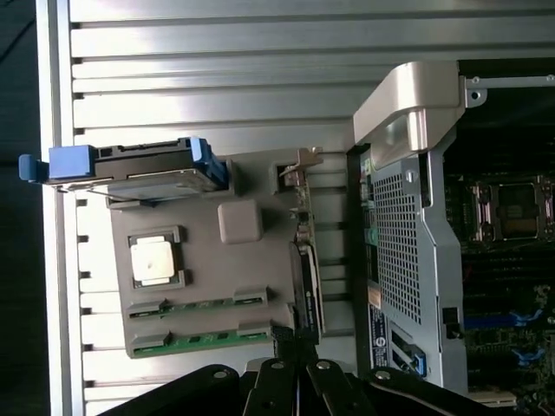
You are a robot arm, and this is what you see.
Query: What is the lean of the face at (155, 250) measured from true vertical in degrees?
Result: 86
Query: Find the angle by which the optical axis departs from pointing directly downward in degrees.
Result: 5
